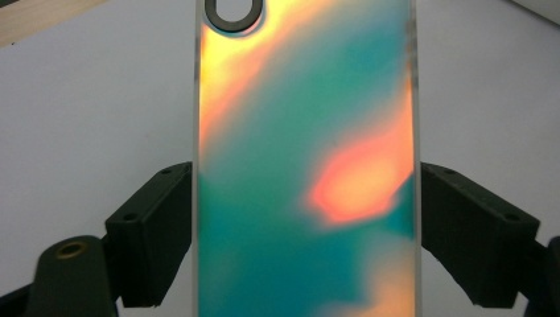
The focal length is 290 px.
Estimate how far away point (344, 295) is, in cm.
7.9
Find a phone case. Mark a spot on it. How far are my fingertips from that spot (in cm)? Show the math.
Where the fingertips would meet: pixel (306, 175), depth: about 11.2 cm
Phone case: pixel (305, 223), depth: about 7.5 cm
Ahead = object depth - fingertip depth = 7.5 - 11.2 = -3.7 cm
Right of the fingertips: about -0.4 cm
Down from the fingertips: about 1.1 cm
Distance = sqrt(ahead^2 + right^2 + down^2) = sqrt((-3.7)^2 + (-0.4)^2 + 1.1^2) = 3.9 cm
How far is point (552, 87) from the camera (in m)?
0.236
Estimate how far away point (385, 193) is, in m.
0.076
